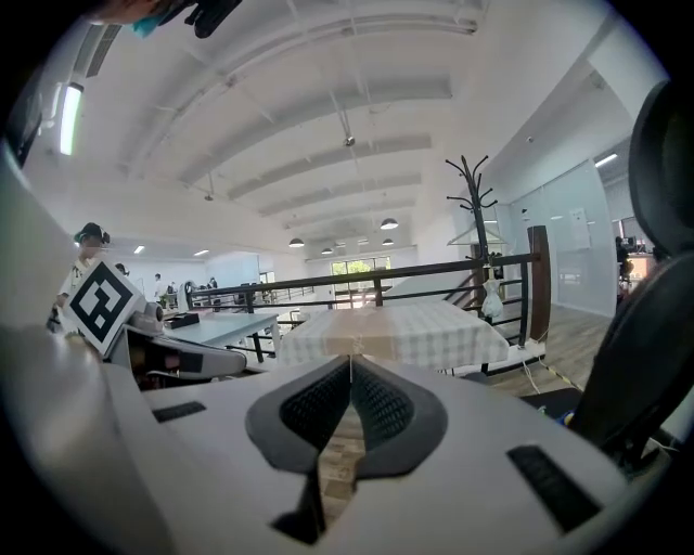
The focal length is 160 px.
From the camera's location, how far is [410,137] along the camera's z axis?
9.231 feet

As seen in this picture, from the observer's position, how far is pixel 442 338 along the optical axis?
24.63 inches

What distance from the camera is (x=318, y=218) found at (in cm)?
566.0

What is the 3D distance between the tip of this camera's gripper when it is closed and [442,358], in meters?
0.738

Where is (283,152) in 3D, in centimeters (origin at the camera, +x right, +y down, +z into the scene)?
(-140.8, -260.7, 285.8)

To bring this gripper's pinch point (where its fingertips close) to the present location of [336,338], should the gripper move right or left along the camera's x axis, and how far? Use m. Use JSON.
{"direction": "left", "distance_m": 0.055}

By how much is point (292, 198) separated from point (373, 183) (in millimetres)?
2479

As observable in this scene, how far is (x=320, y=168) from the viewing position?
3570mm

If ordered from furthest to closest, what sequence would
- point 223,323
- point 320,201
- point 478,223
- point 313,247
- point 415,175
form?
point 313,247 → point 320,201 → point 415,175 → point 223,323 → point 478,223

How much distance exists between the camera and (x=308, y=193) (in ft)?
14.663

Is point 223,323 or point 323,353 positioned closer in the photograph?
point 323,353

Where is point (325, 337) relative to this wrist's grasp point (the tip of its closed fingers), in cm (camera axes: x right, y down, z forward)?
(-10.8, 24.1, 63.7)

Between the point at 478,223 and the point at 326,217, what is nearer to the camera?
the point at 478,223

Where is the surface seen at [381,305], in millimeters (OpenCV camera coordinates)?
(254, 243, 1322)

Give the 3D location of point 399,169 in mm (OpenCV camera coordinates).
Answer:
(1311, -2819, 3838)

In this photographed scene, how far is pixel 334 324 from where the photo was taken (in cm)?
92.6

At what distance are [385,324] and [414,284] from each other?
1.947 m

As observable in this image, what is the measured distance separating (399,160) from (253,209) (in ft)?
14.985

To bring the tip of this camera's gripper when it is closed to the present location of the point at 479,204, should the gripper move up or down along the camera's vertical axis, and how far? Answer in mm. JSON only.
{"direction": "up", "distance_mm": 505}

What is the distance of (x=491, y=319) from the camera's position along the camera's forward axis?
0.810 m

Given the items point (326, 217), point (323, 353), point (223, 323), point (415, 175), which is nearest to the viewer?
point (323, 353)

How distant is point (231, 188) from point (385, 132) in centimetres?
398.3

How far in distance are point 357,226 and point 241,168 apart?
4.318 metres

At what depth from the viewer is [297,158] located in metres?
3.166

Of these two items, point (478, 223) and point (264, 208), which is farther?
point (264, 208)

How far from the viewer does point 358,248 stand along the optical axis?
6304 mm

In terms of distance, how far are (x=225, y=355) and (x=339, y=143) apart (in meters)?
3.970
